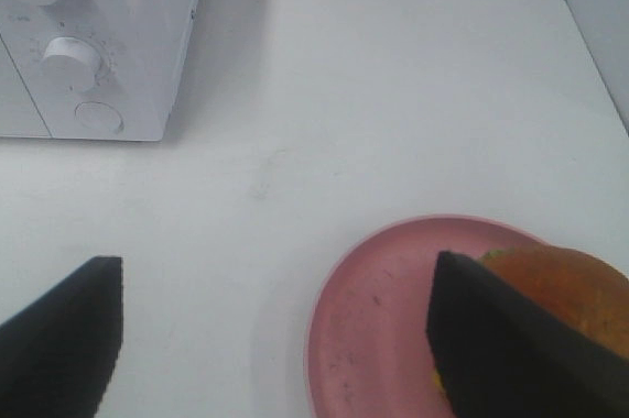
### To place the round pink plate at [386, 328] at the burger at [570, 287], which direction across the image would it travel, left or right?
right

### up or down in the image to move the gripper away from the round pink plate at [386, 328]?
up

